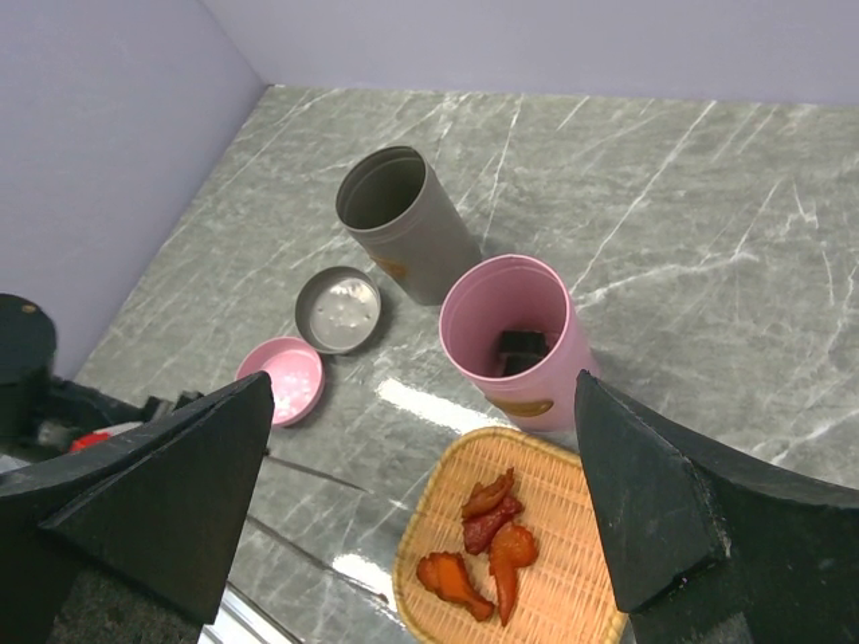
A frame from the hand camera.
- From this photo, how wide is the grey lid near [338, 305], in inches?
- Approximately 4.2 inches.
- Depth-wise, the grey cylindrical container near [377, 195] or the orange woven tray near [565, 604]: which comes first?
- The orange woven tray.
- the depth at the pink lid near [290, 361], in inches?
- Approximately 25.9 inches.
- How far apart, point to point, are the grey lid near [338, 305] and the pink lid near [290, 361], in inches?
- Approximately 3.6 inches.
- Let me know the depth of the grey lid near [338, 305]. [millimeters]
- Approximately 663 millimeters.
